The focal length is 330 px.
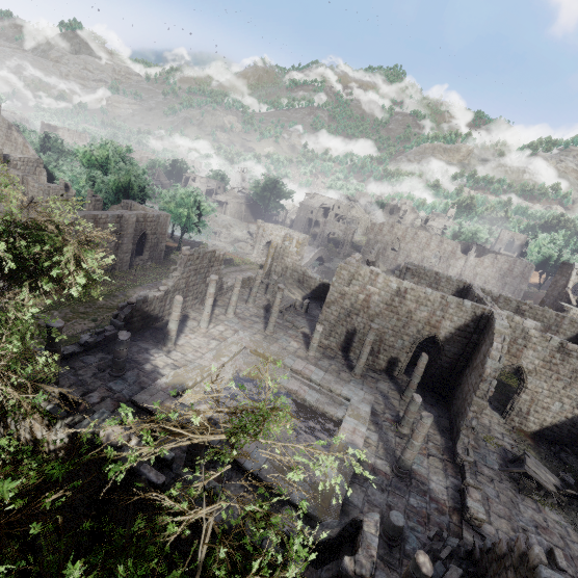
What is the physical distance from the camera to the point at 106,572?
9.72 ft

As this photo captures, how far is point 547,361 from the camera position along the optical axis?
69.5 ft

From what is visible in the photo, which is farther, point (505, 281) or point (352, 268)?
point (505, 281)

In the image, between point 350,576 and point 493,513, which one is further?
point 493,513

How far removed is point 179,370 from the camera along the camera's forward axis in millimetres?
17795

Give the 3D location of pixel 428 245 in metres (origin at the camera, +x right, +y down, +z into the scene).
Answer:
(28.32, -8.81, 67.41)

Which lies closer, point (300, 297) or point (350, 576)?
point (350, 576)

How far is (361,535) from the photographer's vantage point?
599 cm

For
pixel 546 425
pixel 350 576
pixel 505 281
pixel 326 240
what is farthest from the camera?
pixel 326 240

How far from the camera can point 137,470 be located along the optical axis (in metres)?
7.42

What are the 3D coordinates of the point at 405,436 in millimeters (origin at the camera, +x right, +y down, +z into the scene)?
(6402, 8038, 18647)

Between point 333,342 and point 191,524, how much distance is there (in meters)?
20.2

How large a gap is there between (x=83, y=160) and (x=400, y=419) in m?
53.1

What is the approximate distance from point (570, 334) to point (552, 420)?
1056cm

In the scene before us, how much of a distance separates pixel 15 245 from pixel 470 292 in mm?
30975

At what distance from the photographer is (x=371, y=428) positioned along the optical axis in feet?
60.2

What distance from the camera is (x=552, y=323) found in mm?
28757

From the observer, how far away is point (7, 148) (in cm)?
4205

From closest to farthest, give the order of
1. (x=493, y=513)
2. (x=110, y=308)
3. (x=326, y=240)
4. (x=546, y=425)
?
(x=493, y=513) < (x=546, y=425) < (x=110, y=308) < (x=326, y=240)

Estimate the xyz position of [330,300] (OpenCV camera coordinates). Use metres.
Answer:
(3.12, 0.89, 25.40)

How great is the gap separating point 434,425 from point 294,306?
1521 cm

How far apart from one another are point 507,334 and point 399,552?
12526 millimetres

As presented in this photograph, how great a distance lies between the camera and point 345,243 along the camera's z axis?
72523 mm
